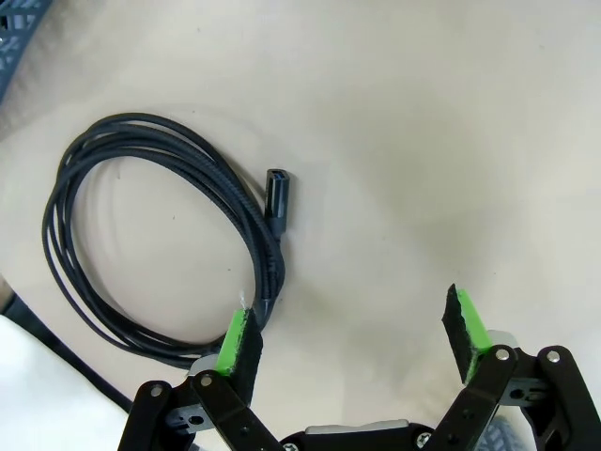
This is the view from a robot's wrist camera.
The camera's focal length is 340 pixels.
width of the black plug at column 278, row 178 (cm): 1
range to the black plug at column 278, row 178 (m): 0.17
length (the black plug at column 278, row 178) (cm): 3
